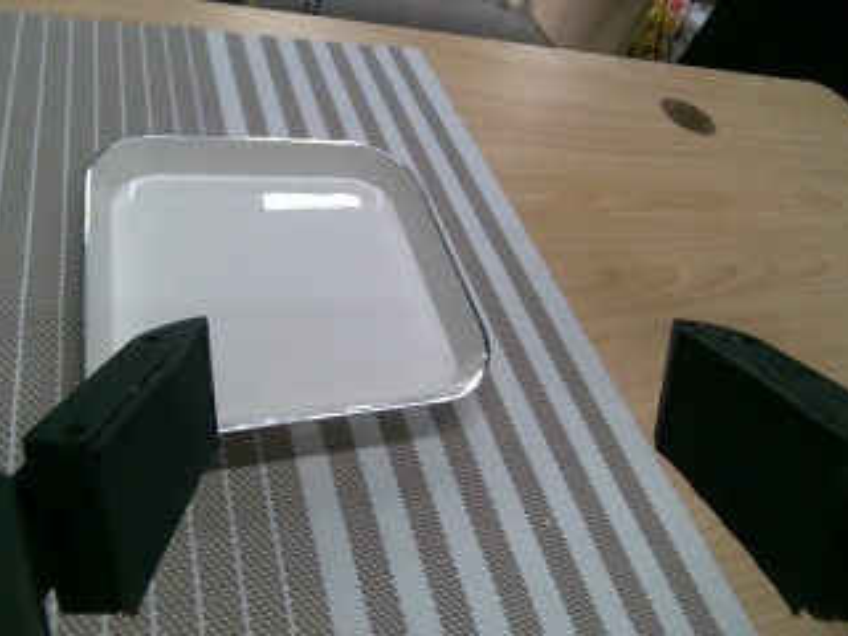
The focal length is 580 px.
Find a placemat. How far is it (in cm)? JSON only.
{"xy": [478, 512], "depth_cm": 20.9}
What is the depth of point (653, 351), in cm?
28.5
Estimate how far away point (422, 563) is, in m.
0.193
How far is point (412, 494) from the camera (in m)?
0.207
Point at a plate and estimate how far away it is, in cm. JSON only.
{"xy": [271, 234], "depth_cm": 26.7}
